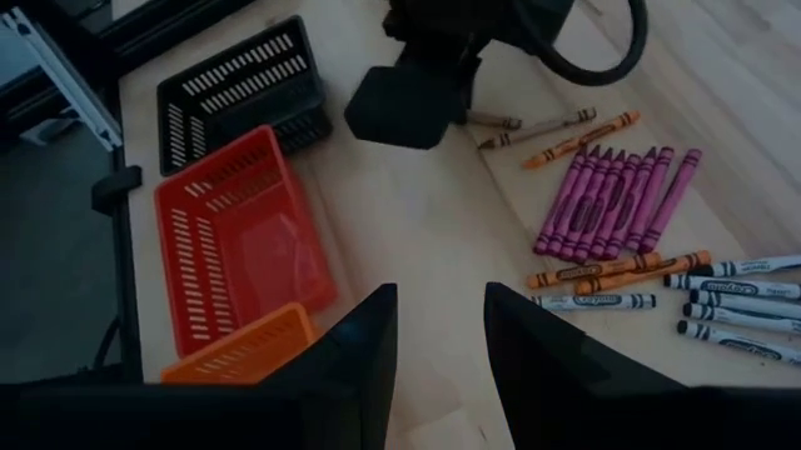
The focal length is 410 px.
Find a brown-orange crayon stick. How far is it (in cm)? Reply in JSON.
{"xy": [680, 264], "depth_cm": 25.6}
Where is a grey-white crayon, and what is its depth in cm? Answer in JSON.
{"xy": [693, 330], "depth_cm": 24.2}
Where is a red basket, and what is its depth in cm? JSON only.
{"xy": [245, 266], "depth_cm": 34.8}
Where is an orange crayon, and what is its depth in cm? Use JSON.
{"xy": [627, 119], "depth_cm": 30.4}
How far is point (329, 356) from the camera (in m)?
0.07
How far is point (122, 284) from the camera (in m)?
0.38
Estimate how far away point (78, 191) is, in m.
1.61
